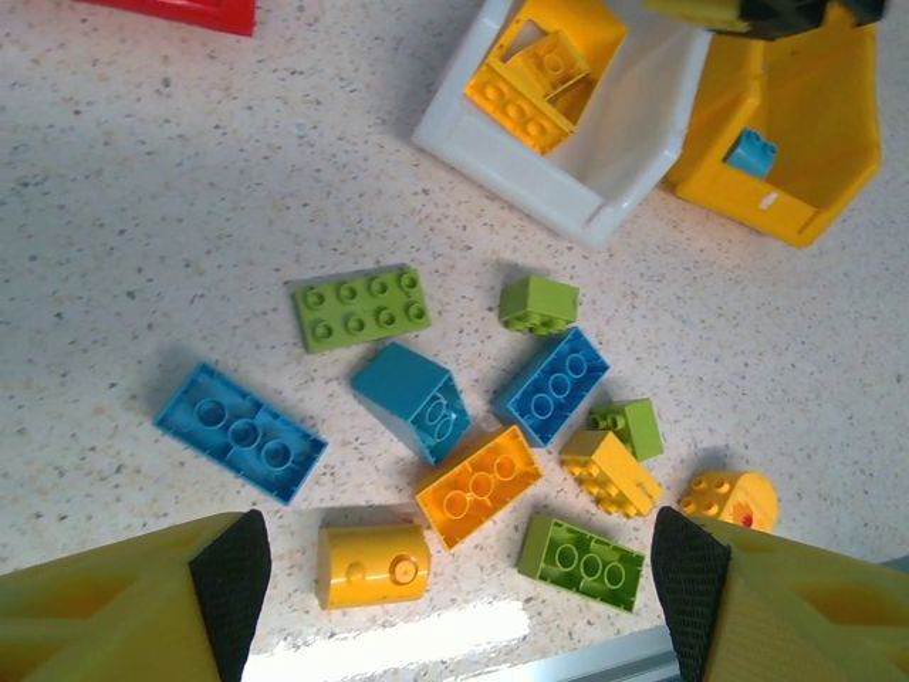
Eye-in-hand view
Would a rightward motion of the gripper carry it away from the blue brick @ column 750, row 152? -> no
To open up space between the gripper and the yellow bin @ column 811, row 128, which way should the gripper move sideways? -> left
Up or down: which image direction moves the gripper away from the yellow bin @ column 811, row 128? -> down
